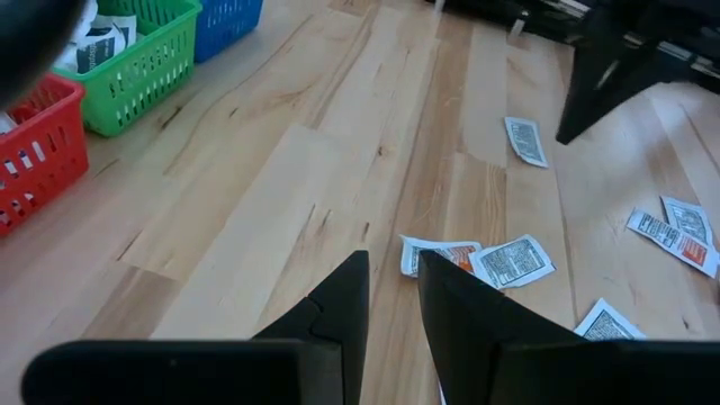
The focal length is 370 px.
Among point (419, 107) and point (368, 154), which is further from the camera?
point (419, 107)

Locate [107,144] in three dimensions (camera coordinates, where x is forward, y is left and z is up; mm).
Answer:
(239, 169, 41)

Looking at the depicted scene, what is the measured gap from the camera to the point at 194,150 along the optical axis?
0.819ft

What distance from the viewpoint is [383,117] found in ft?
1.018

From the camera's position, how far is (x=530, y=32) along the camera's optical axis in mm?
483

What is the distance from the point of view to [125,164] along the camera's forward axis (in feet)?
0.759

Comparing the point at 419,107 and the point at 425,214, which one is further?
the point at 419,107

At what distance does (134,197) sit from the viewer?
218 millimetres

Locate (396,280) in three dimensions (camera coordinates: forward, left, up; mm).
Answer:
(214, -20, -44)

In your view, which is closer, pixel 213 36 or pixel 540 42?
pixel 213 36

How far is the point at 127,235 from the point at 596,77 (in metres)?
0.312

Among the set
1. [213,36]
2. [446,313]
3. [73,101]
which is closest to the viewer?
[446,313]

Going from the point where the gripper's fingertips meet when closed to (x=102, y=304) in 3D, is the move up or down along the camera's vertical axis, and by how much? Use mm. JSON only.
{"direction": "down", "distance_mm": 29}

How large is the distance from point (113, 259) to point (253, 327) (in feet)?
0.278

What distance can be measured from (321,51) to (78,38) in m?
0.195

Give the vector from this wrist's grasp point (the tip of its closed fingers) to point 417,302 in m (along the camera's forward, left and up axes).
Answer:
(0.098, -0.022, -0.036)

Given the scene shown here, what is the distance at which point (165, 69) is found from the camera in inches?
10.11

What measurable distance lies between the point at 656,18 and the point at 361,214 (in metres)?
0.221

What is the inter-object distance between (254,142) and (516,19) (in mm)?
391

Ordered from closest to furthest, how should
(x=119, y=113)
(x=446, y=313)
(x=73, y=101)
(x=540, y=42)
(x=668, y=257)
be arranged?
(x=446, y=313) < (x=73, y=101) < (x=119, y=113) < (x=668, y=257) < (x=540, y=42)

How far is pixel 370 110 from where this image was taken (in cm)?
31.3

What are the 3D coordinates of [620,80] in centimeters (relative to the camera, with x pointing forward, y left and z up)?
(24.1, -17.2, 8.4)

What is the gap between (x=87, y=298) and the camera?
6.97 inches

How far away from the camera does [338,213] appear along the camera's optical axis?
0.238 metres

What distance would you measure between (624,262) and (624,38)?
151 mm

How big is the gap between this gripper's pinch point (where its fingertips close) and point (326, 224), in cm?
12.5

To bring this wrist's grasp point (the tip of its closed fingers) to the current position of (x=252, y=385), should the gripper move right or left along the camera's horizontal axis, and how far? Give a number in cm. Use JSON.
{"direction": "left", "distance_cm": 2.1}
